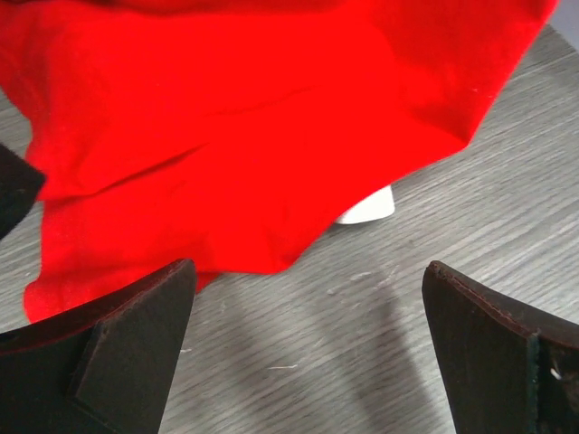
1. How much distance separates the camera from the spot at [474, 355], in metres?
That's 0.099 metres.
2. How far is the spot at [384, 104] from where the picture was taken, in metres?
Depth: 0.191 metres.
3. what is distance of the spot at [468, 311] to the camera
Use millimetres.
About 103 millimetres.
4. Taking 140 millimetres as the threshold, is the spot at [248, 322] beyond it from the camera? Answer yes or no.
yes
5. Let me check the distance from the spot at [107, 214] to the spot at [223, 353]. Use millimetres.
Approximately 92 millimetres.
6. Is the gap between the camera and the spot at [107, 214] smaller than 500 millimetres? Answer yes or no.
yes
